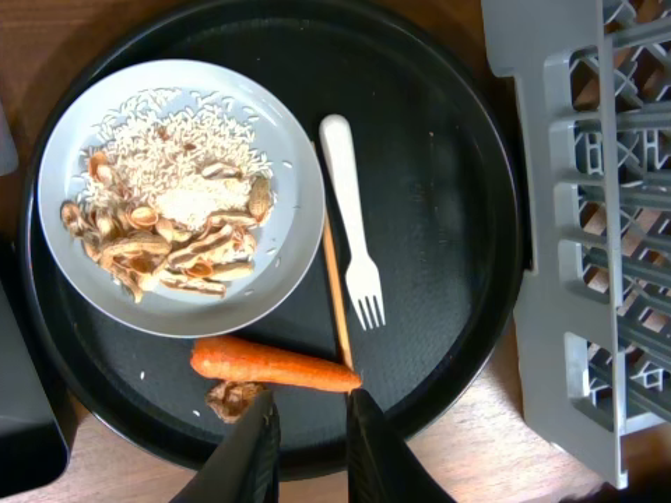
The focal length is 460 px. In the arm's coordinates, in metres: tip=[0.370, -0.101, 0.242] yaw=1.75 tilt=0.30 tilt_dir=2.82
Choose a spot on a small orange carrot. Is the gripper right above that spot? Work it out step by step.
Small orange carrot: at (229, 358)
Where the gripper would land: (265, 234)
Error right in the picture: about -0.027 m
Error up in the picture: about -0.085 m
Picture right, in the arm's axes = (cos(yaw), sin(yaw)) = (cos(1.75), sin(1.75)) = (-0.178, 0.984)
Picture up, in the arm's axes = (-sin(yaw), cos(yaw)) = (-0.984, -0.178)
Move = error right * picture right + error up * picture up = -0.027 * (-0.178, 0.984) + (-0.085) * (-0.984, -0.178) = (0.088, -0.011) m
Goal = tip + move = (0.370, -0.101) + (0.088, -0.011) = (0.458, -0.112) m
Length of the move = sqrt(0.088^2 + (-0.011)^2) = 0.089 m
Lined up (within 0.02 m)? 0.089 >= 0.02, so no
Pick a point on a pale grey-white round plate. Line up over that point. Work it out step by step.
Pale grey-white round plate: at (171, 84)
Where the gripper would land: (265, 234)
Error right in the picture: about -0.062 m
Error up in the picture: about 0.102 m
Picture right, in the arm's axes = (cos(yaw), sin(yaw)) = (cos(1.75), sin(1.75)) = (-0.178, 0.984)
Picture up, in the arm's axes = (-sin(yaw), cos(yaw)) = (-0.984, -0.178)
Move = error right * picture right + error up * picture up = -0.062 * (-0.178, 0.984) + 0.102 * (-0.984, -0.178) = (-0.089, -0.079) m
Goal = tip + move = (0.370, -0.101) + (-0.089, -0.079) = (0.281, -0.180) m
Length of the move = sqrt((-0.089)^2 + (-0.079)^2) = 0.119 m
Lined up to begin with (within 0.02 m)? 0.119 >= 0.02, so no
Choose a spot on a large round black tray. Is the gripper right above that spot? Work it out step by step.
Large round black tray: at (345, 62)
Where the gripper would land: (265, 234)
Error right in the picture: about 0.057 m
Error up in the picture: about 0.122 m
Picture right, in the arm's axes = (cos(yaw), sin(yaw)) = (cos(1.75), sin(1.75)) = (-0.178, 0.984)
Picture up, in the arm's axes = (-sin(yaw), cos(yaw)) = (-0.984, -0.178)
Move = error right * picture right + error up * picture up = 0.057 * (-0.178, 0.984) + 0.122 * (-0.984, -0.178) = (-0.130, 0.034) m
Goal = tip + move = (0.370, -0.101) + (-0.130, 0.034) = (0.240, -0.067) m
Length of the move = sqrt((-0.130)^2 + 0.034^2) = 0.134 m
Lined up (within 0.02 m)? 0.134 >= 0.02, so no
